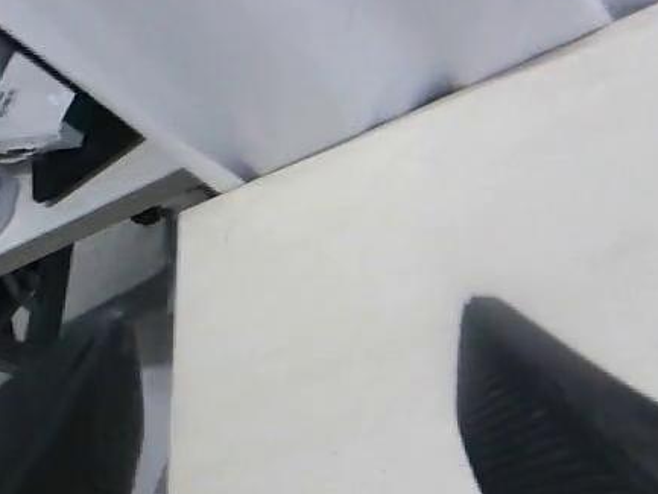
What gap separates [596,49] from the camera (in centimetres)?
39.6

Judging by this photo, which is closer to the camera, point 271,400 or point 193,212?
point 271,400

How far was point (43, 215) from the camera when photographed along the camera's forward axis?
0.577 meters

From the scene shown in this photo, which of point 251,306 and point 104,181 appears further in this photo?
point 104,181

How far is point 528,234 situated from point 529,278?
0.077 ft

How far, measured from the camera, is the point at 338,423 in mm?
382

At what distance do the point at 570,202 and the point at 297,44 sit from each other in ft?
0.509

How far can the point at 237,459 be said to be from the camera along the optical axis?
40.3 centimetres

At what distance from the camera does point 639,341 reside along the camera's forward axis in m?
0.324

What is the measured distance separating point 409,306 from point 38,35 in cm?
22.4

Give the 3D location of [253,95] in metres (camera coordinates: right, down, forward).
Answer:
(-0.042, -0.083, 0.403)

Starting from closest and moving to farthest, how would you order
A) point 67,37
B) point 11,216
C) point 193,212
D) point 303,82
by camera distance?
point 67,37 < point 303,82 < point 193,212 < point 11,216

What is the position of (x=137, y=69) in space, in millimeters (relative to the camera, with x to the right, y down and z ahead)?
(-96, -89, 366)

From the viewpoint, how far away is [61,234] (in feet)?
1.868

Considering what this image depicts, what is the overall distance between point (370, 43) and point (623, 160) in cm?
13.5

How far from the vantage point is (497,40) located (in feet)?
1.265

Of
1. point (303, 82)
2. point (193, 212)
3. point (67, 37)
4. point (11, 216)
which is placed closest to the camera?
point (67, 37)

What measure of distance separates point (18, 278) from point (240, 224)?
55.9 centimetres

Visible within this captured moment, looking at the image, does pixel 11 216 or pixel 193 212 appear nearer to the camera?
pixel 193 212

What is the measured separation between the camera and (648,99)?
369mm

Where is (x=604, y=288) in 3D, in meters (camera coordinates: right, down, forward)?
(0.121, 0.018, 0.342)

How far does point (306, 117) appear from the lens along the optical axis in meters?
0.426

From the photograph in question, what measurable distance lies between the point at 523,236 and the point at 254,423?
0.562ft
